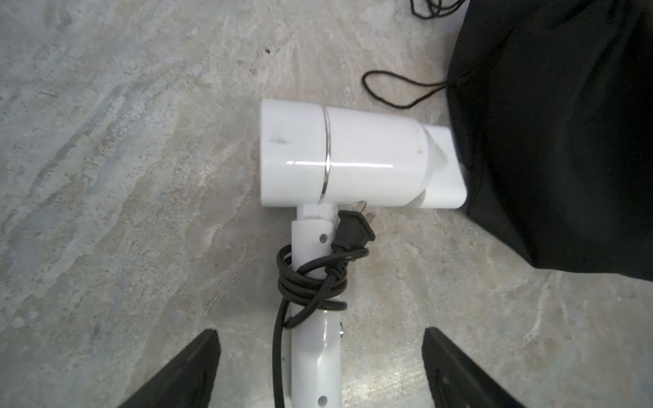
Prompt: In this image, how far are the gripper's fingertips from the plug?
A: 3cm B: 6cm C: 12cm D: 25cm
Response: B: 6cm

